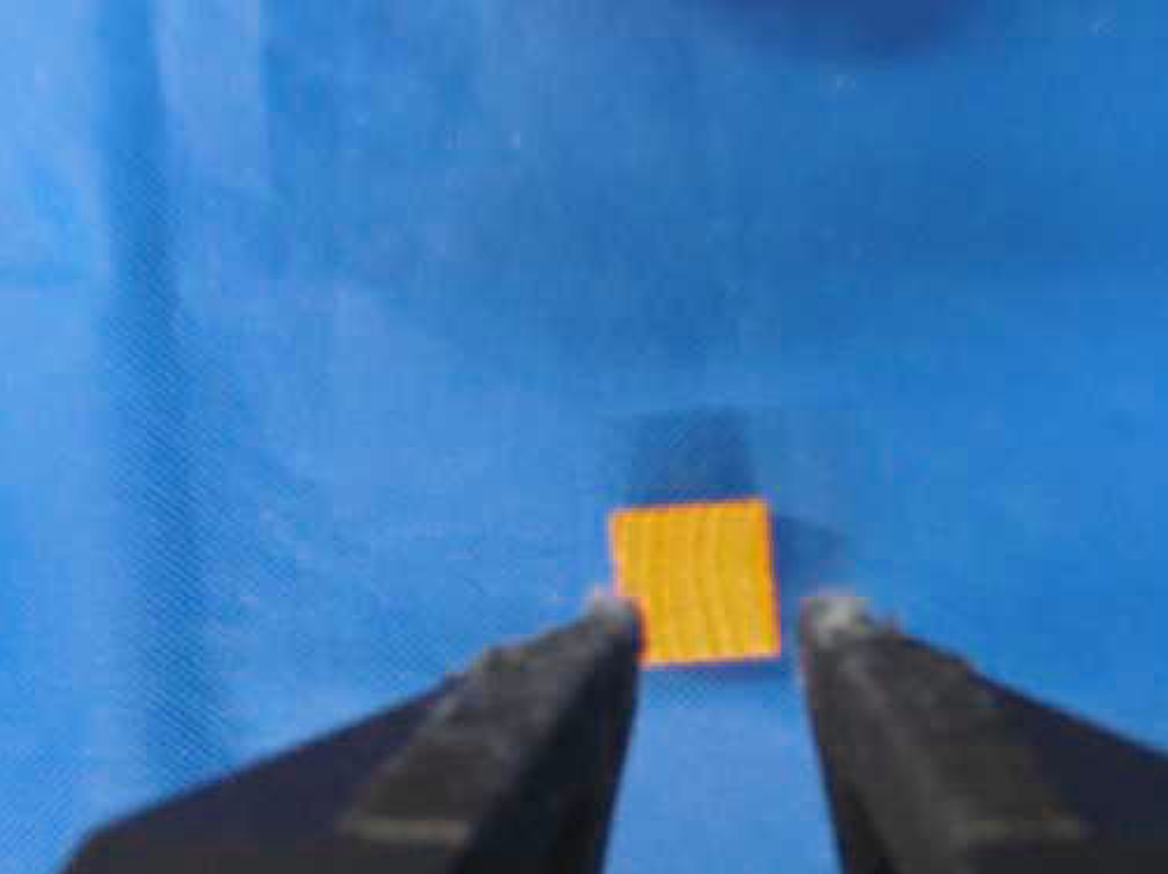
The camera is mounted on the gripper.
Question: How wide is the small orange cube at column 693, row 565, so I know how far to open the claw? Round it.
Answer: 1 inch

